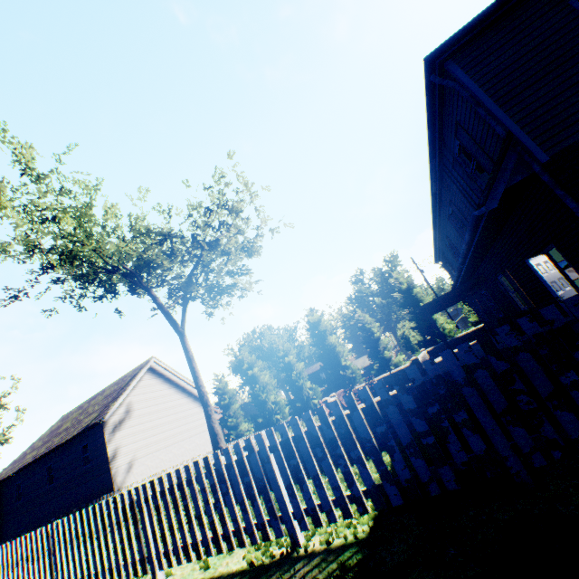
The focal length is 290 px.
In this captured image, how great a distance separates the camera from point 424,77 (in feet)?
22.6

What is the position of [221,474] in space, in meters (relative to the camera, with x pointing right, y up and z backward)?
(-0.99, -2.68, -4.19)

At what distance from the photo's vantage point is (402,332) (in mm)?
48719

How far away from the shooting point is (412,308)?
30.9m

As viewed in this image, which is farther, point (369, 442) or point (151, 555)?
point (151, 555)

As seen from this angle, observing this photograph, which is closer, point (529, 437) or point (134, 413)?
point (529, 437)

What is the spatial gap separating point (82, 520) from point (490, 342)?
739cm

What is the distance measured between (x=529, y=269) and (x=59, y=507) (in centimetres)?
3277

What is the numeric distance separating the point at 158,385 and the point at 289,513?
26238 mm

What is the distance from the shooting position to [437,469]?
3.03 metres

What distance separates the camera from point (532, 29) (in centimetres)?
595

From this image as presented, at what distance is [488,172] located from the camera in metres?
7.64

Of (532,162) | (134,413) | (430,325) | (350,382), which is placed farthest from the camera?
(350,382)

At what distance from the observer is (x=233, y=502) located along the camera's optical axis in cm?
404

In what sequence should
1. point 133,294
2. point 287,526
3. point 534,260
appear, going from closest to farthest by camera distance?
point 287,526 < point 534,260 < point 133,294

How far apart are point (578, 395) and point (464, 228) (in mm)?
12427

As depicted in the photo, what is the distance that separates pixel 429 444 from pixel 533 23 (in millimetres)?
8455

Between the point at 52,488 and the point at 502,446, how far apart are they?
31701 millimetres

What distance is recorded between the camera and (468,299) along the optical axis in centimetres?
2250

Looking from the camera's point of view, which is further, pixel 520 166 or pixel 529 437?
pixel 520 166

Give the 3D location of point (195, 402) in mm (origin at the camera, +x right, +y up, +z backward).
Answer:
(-9309, -11198, -28781)

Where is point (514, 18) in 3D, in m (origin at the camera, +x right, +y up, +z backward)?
(4.75, 5.73, -6.12)

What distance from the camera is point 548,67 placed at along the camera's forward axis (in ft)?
18.8
